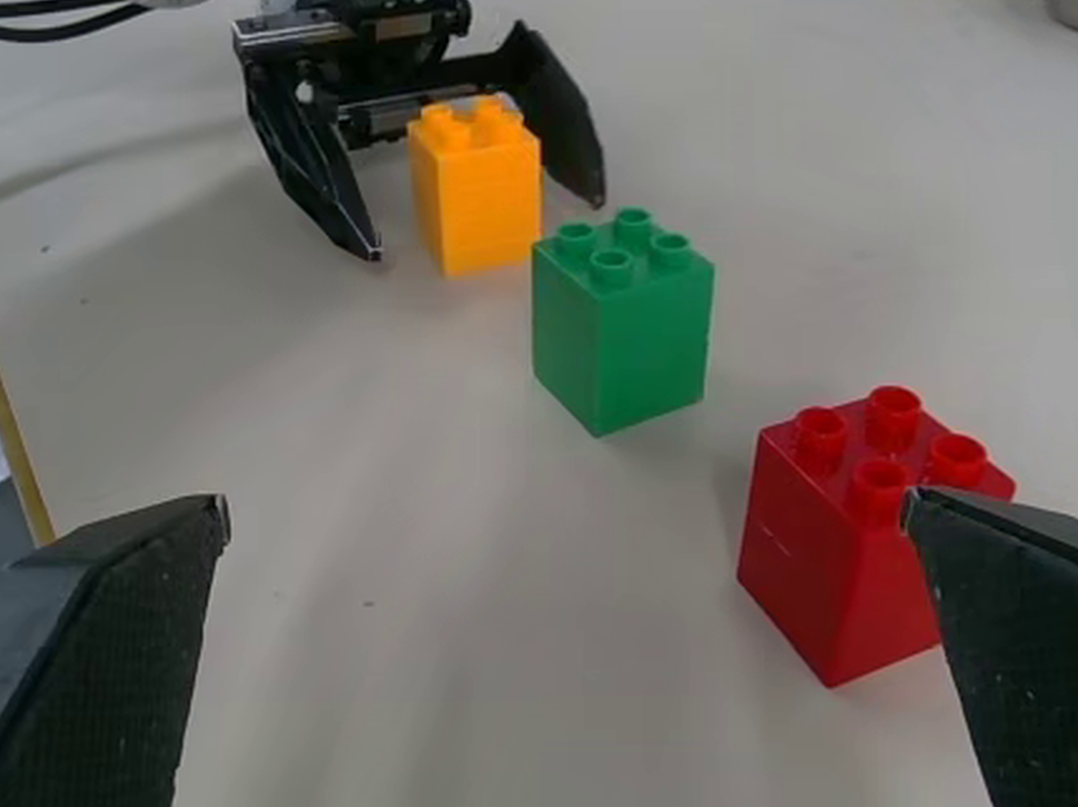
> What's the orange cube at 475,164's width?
3.9 cm
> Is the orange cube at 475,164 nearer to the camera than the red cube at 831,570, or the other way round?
the red cube
